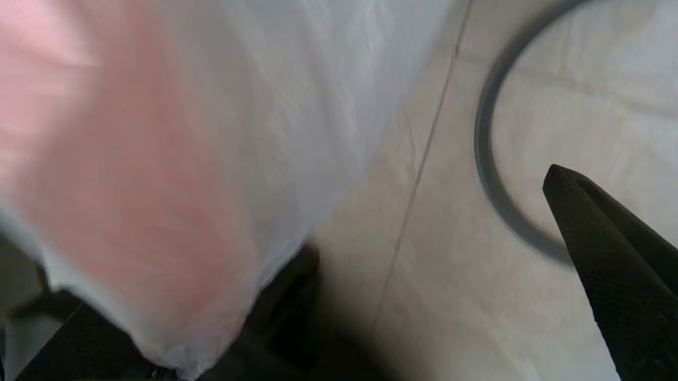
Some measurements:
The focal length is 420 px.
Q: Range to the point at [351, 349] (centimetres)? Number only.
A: 53.3
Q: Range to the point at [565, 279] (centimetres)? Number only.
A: 39.4
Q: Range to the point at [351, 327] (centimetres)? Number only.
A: 53.6
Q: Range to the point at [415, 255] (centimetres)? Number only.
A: 45.3
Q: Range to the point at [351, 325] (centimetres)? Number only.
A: 53.6
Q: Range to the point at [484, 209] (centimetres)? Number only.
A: 40.0
